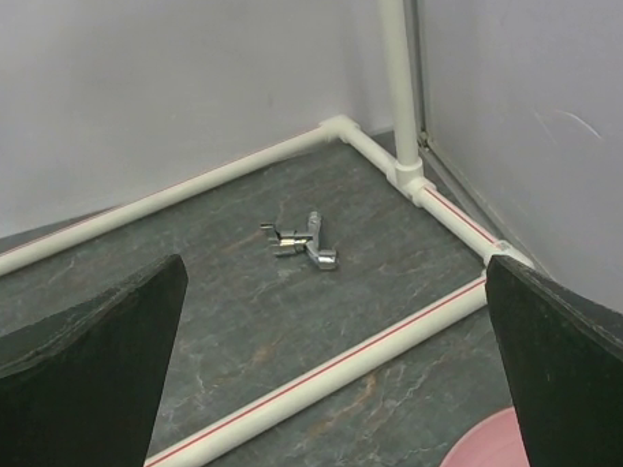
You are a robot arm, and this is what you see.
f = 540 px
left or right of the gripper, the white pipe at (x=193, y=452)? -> left
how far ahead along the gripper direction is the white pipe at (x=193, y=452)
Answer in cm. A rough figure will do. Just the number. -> 4
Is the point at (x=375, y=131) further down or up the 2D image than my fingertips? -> up
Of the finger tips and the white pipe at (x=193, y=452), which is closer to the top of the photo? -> the finger tips
